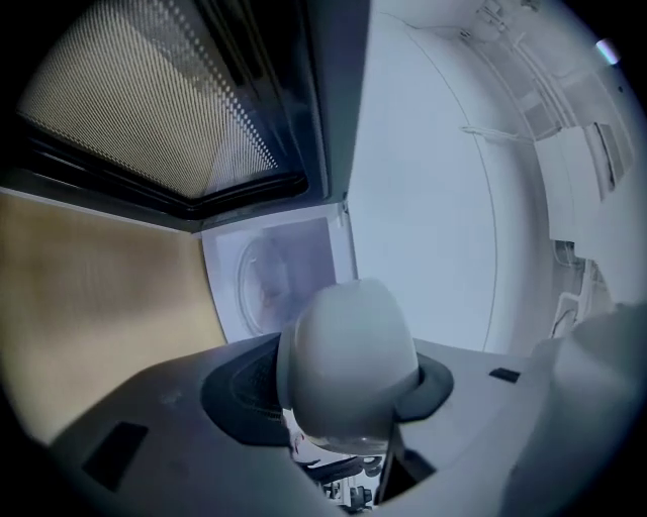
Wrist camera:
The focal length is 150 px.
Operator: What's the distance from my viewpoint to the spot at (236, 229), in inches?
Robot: 7.4 inches
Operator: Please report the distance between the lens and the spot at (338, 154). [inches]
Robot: 3.6 inches
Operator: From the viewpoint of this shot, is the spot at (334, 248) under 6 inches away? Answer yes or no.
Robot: No
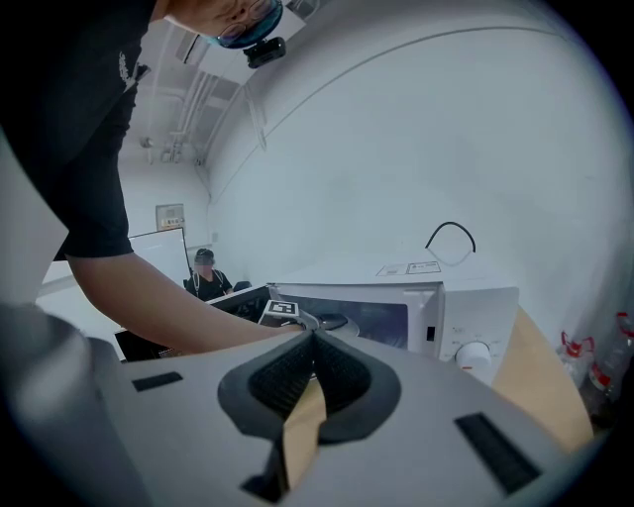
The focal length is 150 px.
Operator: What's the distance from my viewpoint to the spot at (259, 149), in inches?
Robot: 43.9 inches
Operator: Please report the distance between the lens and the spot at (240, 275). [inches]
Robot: 67.9 inches
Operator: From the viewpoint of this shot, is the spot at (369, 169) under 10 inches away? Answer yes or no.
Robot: No
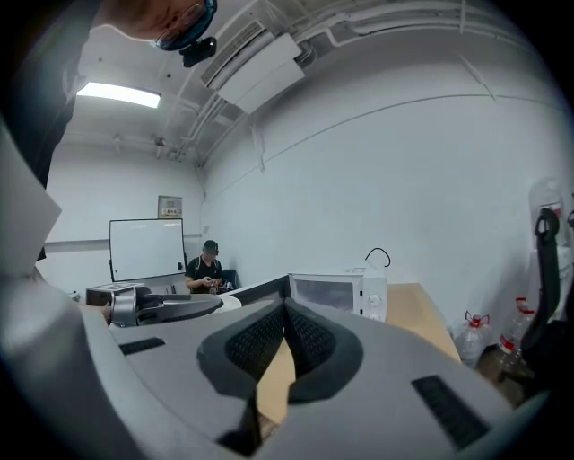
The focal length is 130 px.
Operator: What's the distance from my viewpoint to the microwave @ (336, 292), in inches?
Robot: 21.6 inches
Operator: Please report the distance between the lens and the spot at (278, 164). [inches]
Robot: 52.1 inches
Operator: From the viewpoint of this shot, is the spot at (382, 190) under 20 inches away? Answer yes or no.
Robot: No
